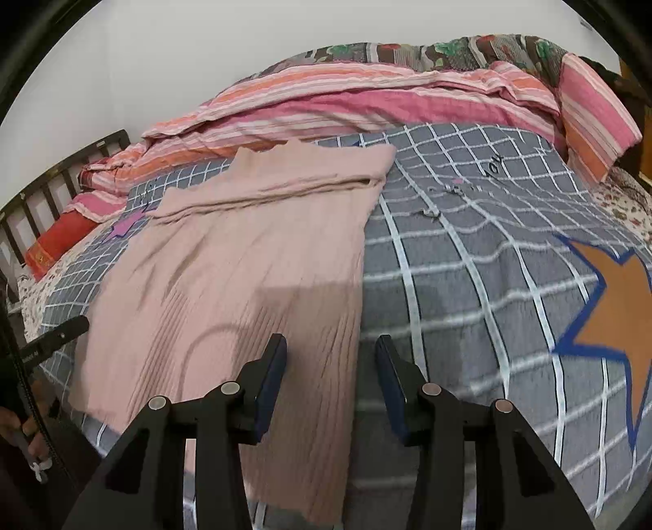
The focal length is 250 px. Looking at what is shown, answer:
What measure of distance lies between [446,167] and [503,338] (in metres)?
0.287

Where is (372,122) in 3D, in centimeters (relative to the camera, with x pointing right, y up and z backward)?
(7.8, 29.0, -40.0)

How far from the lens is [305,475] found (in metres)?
0.084

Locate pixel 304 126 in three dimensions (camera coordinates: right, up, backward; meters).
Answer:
(-0.053, 0.300, -0.433)

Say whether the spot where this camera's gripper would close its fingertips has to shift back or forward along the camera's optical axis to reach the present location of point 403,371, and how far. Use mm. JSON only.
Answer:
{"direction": "back", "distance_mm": 45}

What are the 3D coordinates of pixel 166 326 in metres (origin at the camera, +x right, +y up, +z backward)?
(-0.116, -0.034, -0.147)

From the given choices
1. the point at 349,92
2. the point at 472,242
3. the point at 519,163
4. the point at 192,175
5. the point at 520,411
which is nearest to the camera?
the point at 520,411

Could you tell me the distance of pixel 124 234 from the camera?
0.359 m

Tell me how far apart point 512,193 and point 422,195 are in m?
0.126

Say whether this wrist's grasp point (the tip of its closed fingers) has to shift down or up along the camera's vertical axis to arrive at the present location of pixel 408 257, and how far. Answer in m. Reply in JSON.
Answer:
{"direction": "up", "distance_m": 0.050}

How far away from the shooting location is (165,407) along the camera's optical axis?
2.48 inches

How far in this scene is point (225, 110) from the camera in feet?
1.419

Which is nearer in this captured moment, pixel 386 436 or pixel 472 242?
pixel 386 436

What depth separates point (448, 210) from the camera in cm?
19.7

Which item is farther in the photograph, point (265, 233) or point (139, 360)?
point (265, 233)

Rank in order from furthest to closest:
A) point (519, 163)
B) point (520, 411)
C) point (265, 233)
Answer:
point (519, 163) → point (265, 233) → point (520, 411)

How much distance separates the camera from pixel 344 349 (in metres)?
0.123

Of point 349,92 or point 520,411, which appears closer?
point 520,411

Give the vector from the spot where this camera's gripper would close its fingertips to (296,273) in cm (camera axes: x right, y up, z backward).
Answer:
(-2.5, 3.9, -4.1)

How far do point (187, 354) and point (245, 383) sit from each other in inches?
2.92

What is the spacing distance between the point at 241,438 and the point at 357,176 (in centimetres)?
26.7

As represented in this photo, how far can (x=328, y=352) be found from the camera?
0.124 meters

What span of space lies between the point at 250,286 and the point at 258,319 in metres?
0.030

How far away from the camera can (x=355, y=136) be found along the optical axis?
15.96 inches

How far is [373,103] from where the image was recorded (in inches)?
14.81

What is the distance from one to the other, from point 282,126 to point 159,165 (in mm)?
389

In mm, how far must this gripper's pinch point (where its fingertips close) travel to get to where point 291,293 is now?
46
